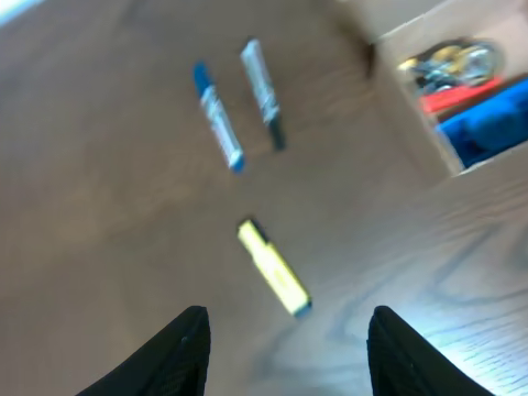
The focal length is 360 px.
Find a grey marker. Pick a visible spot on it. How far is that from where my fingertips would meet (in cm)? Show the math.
Where the fingertips would meet: pixel (281, 325), depth ~ 9.5 cm
Grey marker: pixel (262, 94), depth ~ 42.7 cm
Forward = object depth - fingertip depth = 42.7 - 9.5 = 33.2 cm
Right of the fingertips ~ -2.7 cm
Down from the fingertips ~ -15.9 cm
Straight-line distance = sqrt(forward**2 + right**2 + down**2) = sqrt(33.2**2 + (-2.7)**2 + (-15.9)**2) = 36.9 cm
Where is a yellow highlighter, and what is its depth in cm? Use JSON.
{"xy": [273, 267], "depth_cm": 39.4}
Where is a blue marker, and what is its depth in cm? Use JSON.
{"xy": [218, 116], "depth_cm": 43.0}
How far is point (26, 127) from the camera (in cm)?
47.3
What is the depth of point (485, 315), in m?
0.370
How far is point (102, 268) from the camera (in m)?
0.438
